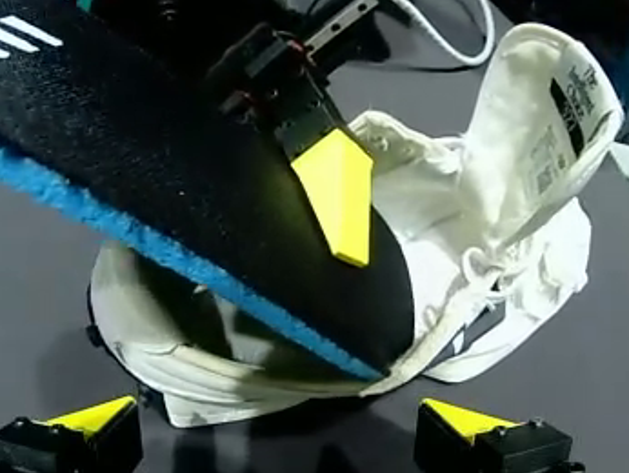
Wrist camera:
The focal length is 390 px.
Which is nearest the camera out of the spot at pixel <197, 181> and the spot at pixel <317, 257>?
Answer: spot at pixel <197, 181>
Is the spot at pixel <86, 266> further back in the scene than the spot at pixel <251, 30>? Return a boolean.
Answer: true
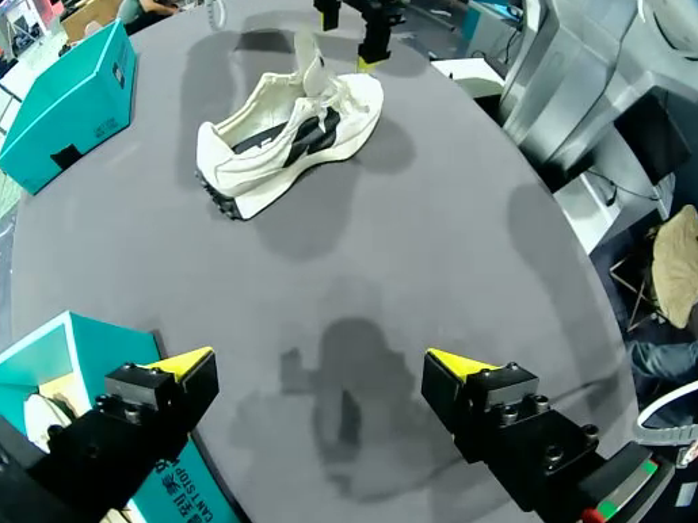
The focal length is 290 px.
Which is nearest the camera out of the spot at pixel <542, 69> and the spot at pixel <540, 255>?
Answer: spot at pixel <540, 255>
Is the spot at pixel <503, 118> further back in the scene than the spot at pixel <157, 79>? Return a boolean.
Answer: true
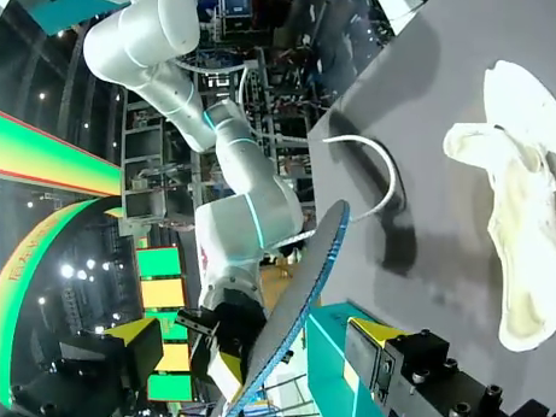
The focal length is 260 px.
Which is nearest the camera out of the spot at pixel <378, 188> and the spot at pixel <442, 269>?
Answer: spot at pixel <442, 269>
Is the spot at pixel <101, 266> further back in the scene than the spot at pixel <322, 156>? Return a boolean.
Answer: true
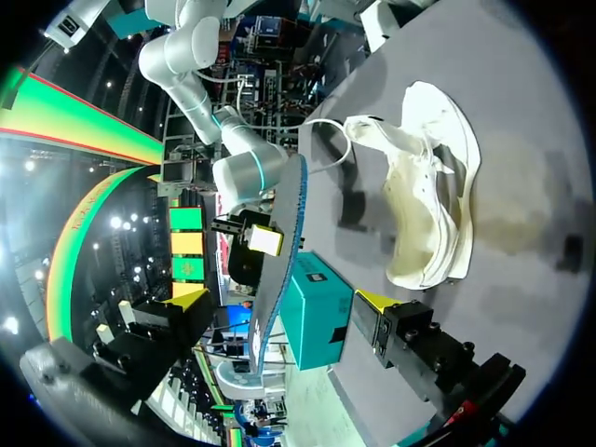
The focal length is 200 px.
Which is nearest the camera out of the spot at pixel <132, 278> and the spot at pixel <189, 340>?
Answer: spot at pixel <189, 340>
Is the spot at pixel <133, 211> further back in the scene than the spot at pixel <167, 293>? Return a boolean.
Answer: false
